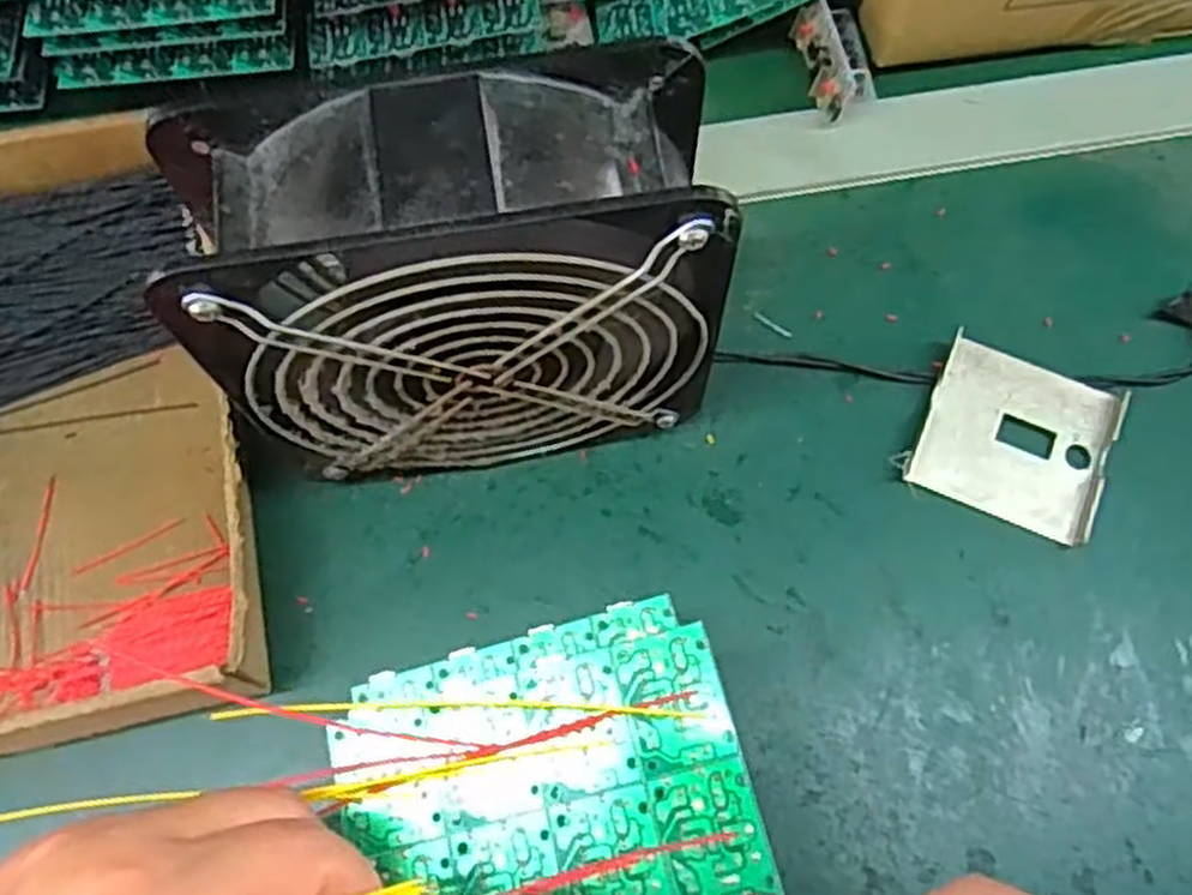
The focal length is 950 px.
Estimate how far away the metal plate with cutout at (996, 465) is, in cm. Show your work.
Edge pixels: (926, 411), (1105, 478)
Real size ≈ 7.3 cm
Size in pixels = sqrt((1105 - 926)^2 + (478 - 411)^2) = 191 px
Distance = focal length * real size / size in pixels = 950 * 7.3 / 191 = 36.3 cm
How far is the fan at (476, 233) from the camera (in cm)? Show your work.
Edge pixels: (145, 286), (728, 286)
Real size ≈ 18.7 cm
Size in pixels = 728 - 145 = 583 px
Distance = focal length * real size / size in pixels = 950 * 18.7 / 583 = 30.5 cm
